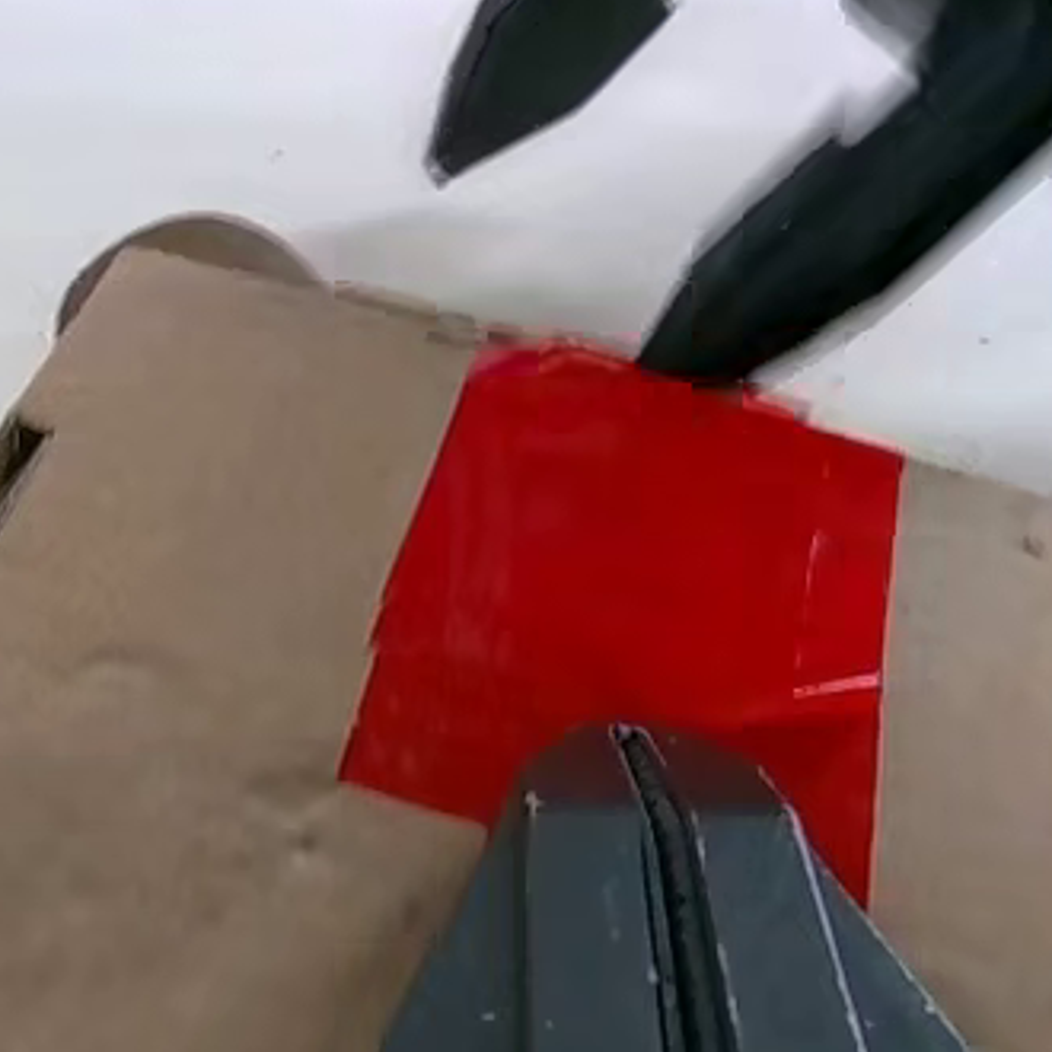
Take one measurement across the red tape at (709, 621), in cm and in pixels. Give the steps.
True span ≈ 4.5 cm
Edge pixels: (395, 557), (885, 657)
Span in the image = √((885 - 395)² + (657 - 557)²) = 500 px
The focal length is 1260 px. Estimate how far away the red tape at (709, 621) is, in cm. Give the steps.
Distance = focal length · true span / span in the image = 1260 · 4.5 / 500 = 11.3 cm
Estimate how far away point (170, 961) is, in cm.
9.2
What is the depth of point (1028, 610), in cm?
11.9
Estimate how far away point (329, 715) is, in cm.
10.4
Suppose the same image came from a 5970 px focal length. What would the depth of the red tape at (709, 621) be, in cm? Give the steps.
Distance = focal length · true span / span in the image = 5970 · 4.5 / 500 = 53.7 cm
